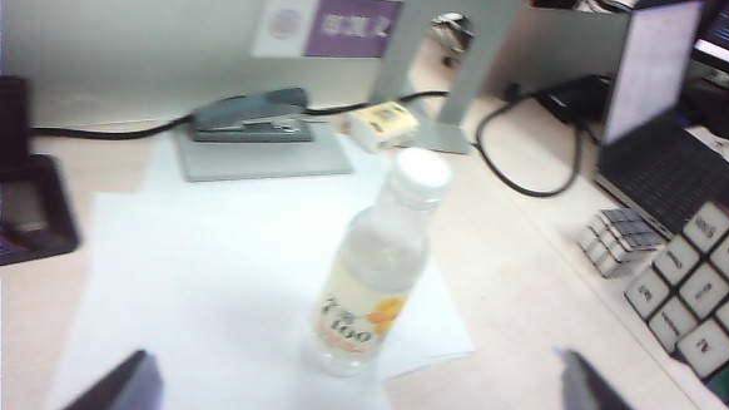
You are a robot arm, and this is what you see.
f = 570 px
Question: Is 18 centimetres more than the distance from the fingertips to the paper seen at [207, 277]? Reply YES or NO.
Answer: NO

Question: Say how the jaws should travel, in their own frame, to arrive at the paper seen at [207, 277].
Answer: 16.5 centimetres to the left, 25.9 centimetres down, 29.2 centimetres forward

